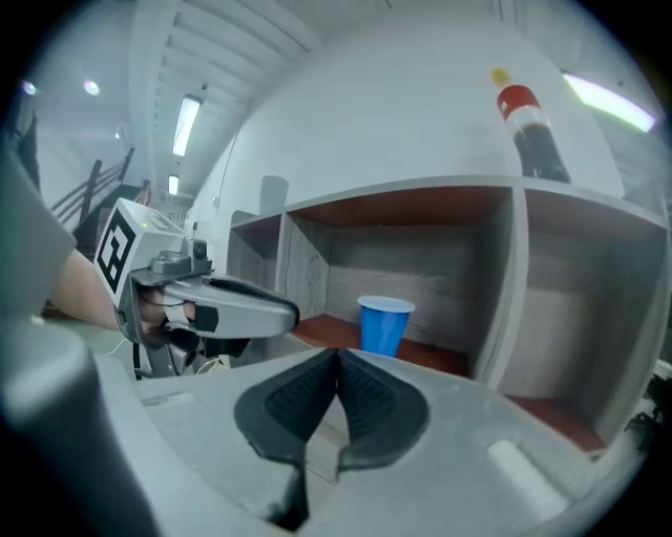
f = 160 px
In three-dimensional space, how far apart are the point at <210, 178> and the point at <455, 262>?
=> 271.3 centimeters
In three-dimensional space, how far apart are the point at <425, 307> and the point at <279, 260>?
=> 26.2 centimeters
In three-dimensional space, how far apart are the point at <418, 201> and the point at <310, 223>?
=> 20.5 centimeters
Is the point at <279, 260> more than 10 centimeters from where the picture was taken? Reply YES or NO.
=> YES
